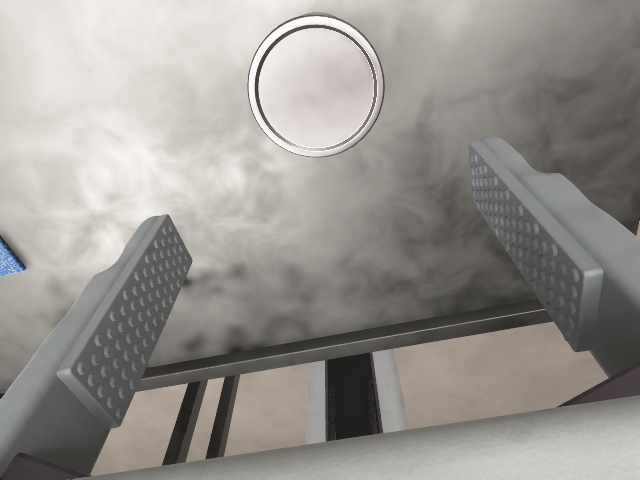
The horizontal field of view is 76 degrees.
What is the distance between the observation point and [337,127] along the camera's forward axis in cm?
28.5

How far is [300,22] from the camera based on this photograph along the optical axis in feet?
0.81

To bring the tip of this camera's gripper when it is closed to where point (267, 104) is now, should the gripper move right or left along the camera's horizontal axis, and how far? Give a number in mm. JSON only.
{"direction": "left", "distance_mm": 35}

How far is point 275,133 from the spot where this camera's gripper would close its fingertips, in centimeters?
15.7

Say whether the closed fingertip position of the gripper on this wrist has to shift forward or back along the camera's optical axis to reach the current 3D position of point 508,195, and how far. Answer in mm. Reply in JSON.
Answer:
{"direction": "back", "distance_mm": 41}

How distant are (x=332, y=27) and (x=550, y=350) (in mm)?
1930

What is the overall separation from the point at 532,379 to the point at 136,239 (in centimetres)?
214.1

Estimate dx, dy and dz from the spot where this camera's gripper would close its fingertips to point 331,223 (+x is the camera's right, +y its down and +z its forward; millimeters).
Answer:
(13, -6, 307)

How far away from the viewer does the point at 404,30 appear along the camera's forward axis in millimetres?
349

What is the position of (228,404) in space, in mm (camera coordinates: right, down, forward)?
(-273, 491, 1228)

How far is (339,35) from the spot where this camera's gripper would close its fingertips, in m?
0.16

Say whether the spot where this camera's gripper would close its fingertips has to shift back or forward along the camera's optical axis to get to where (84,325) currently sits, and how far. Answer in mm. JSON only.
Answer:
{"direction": "back", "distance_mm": 45}

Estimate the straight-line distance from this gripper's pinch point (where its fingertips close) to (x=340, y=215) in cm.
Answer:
30.3

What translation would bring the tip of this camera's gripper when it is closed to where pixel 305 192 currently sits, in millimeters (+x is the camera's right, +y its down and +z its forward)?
(-15, -38, 286)

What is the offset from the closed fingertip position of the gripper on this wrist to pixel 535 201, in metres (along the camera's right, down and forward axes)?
(0.051, 0.003, -0.049)

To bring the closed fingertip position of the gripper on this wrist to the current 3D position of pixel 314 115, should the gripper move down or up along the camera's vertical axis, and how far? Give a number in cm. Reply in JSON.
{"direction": "up", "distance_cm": 7.3}

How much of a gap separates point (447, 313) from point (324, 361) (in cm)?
48.2

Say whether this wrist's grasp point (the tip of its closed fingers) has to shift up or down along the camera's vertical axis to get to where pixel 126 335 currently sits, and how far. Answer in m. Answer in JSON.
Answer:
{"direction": "down", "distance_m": 0.037}

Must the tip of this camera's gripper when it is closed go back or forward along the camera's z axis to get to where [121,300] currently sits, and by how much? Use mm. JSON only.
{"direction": "back", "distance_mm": 35}

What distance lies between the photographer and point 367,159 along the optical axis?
412 mm
